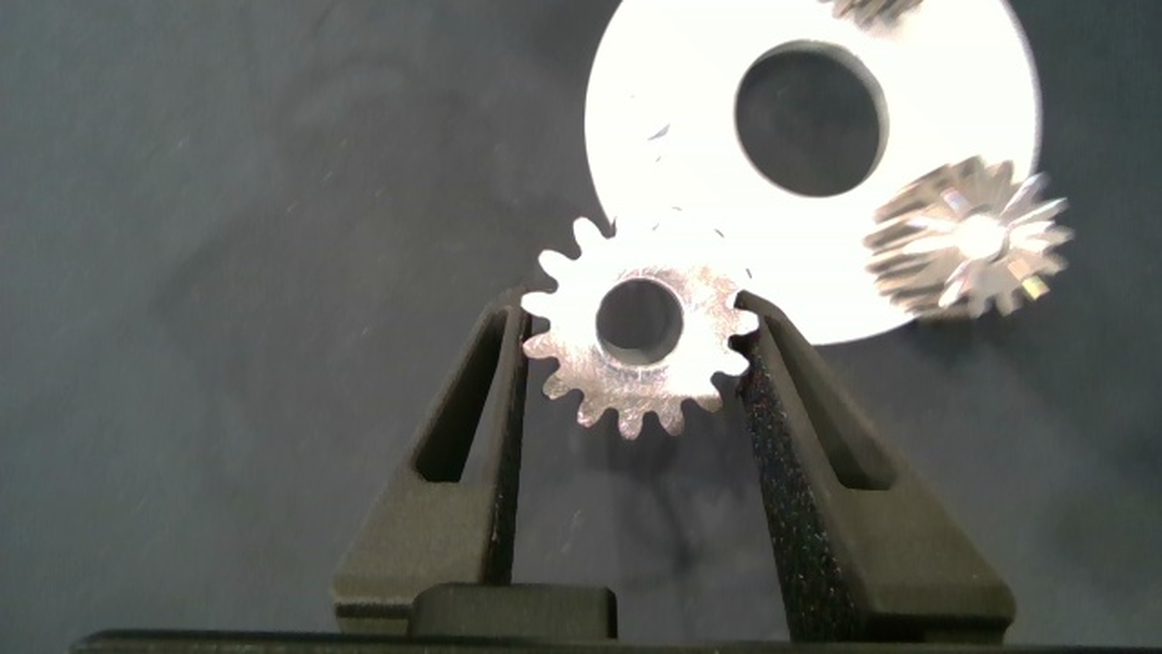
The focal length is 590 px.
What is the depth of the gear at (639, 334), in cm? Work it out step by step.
Physical size: about 3.6 cm
Edge pixels: (638, 435), (642, 231)
Size in the image = sqrt((642 - 638)^2 + (435 - 231)^2) = 204 px
Depth = focal length * physical size / size in the image = 590 * 3.6 / 204 = 10.4 cm
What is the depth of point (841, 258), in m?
0.18
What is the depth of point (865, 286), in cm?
18.1
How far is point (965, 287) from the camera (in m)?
0.16
